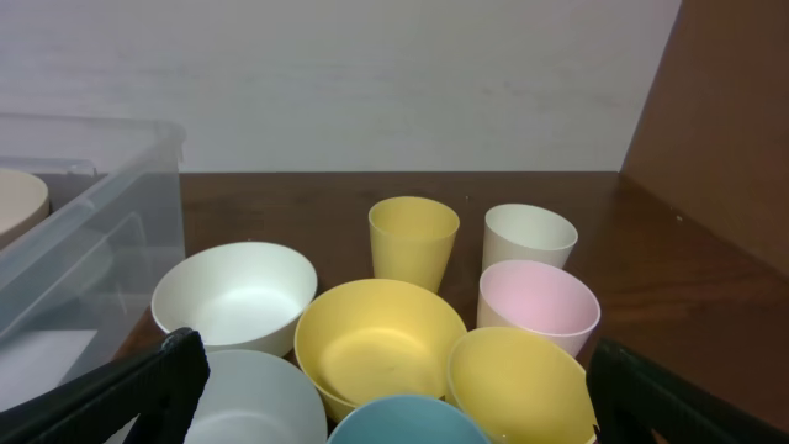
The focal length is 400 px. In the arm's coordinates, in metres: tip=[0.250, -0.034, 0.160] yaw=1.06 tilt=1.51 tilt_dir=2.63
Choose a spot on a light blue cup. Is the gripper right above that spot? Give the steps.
Light blue cup: at (403, 418)
Spot straight below the gripper: below the image
Gap right in the image ≈ 0.008 m
Gap up in the image ≈ 0.059 m
Image right, in the arm's axes = (cos(yaw), sin(yaw)) = (cos(1.06), sin(1.06)) = (0.489, 0.872)
Image up, in the arm's axes = (-sin(yaw), cos(yaw)) = (-0.872, 0.489)
Move = gap right × image right + gap up × image up = 0.008 × (0.489, 0.872) + 0.059 × (-0.872, 0.489) = (-0.048, 0.036) m
Goal = tip + move = (0.250, -0.034) + (-0.048, 0.036) = (0.202, 0.002) m
Length of the move = √((-0.048)² + 0.036²) = 0.060 m
Lined up (within 0.02 m)? 0.060 ≥ 0.02, so no
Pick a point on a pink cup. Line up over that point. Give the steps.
Pink cup: at (535, 297)
Spot straight below the gripper: below the image
Gap right in the image ≈ 0.112 m
Gap up in the image ≈ 0.176 m
Image right, in the arm's axes = (cos(yaw), sin(yaw)) = (cos(1.06), sin(1.06)) = (0.489, 0.872)
Image up, in the arm's axes = (-sin(yaw), cos(yaw)) = (-0.872, 0.489)
Move = gap right × image right + gap up × image up = 0.112 × (0.489, 0.872) + 0.176 × (-0.872, 0.489) = (-0.099, 0.184) m
Goal = tip + move = (0.250, -0.034) + (-0.099, 0.184) = (0.151, 0.150) m
Length of the move = √((-0.099)² + 0.184²) = 0.209 m
Lined up before moving (within 0.02 m)? 0.209 ≥ 0.02, so no
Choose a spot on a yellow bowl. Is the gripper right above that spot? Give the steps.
Yellow bowl: at (379, 328)
Spot straight below the gripper: below the image
Gap right in the image ≈ -0.008 m
Gap up in the image ≈ 0.185 m
Image right, in the arm's axes = (cos(yaw), sin(yaw)) = (cos(1.06), sin(1.06)) = (0.489, 0.872)
Image up, in the arm's axes = (-sin(yaw), cos(yaw)) = (-0.872, 0.489)
Move = gap right × image right + gap up × image up = -0.008 × (0.489, 0.872) + 0.185 × (-0.872, 0.489) = (-0.165, 0.083) m
Goal = tip + move = (0.250, -0.034) + (-0.165, 0.083) = (0.085, 0.049) m
Length of the move = √((-0.165)² + 0.083²) = 0.185 m
Lined up (within 0.02 m)? 0.185 ≥ 0.02, so no
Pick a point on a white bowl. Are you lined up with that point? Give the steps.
White bowl: at (237, 294)
Spot straight below the gripper: below the image
Gap right in the image ≈ -0.136 m
Gap up in the image ≈ 0.214 m
Image right, in the arm's axes = (cos(yaw), sin(yaw)) = (cos(1.06), sin(1.06)) = (0.489, 0.872)
Image up, in the arm's axes = (-sin(yaw), cos(yaw)) = (-0.872, 0.489)
Move = gap right × image right + gap up × image up = -0.136 × (0.489, 0.872) + 0.214 × (-0.872, 0.489) = (-0.253, -0.014) m
Goal = tip + move = (0.250, -0.034) + (-0.253, -0.014) = (-0.003, -0.048) m
Length of the move = √((-0.253)² + (-0.014)²) = 0.253 m
Lined up (within 0.02 m)? 0.253 ≥ 0.02, so no
